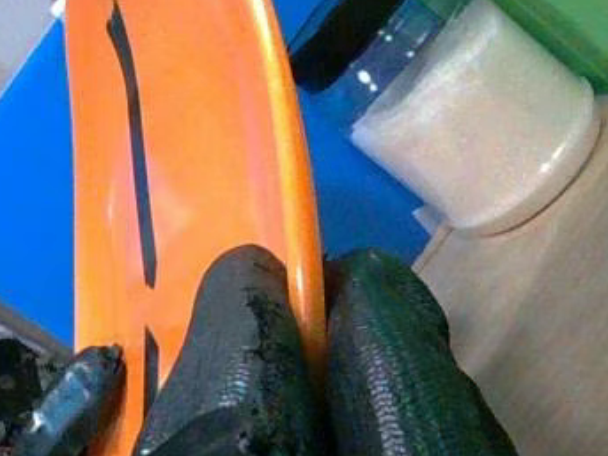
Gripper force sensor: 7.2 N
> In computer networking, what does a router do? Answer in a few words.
Forwards data between networks
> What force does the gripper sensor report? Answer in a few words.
7.2 newtons
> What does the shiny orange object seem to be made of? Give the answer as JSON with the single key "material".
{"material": "plastic"}
> What's the depth of the spot located at x=185, y=133 in this frame? Round it.
I'd estimate 17 cm.
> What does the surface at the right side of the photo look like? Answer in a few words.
A light brown, wood-like surface
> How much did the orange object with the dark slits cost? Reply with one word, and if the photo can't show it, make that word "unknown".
Unknown
